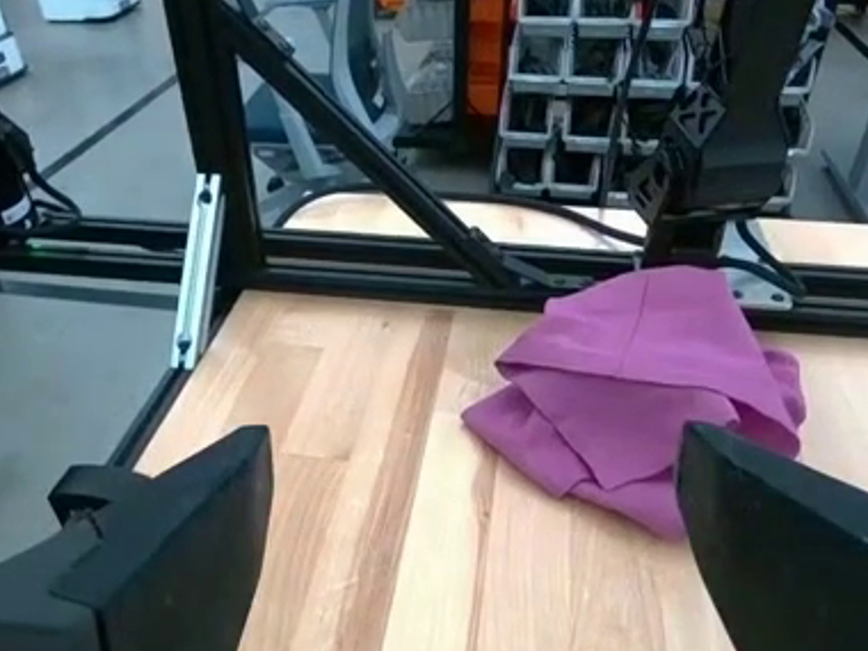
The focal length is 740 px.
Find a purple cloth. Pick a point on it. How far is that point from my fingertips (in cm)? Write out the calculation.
Where the fingertips would meet: pixel (471, 455), depth ~ 10.9 cm
Purple cloth: pixel (649, 391), depth ~ 43.2 cm
Forward = object depth - fingertip depth = 43.2 - 10.9 = 32.3 cm
Right of the fingertips ~ 13.6 cm
Down from the fingertips ~ 1.8 cm
Total distance = sqrt(forward**2 + right**2 + down**2) = sqrt(32.3**2 + 13.6**2 + 1.8**2) = 35.1 cm
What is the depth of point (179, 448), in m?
0.490
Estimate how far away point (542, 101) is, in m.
2.142
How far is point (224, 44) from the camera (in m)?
0.515
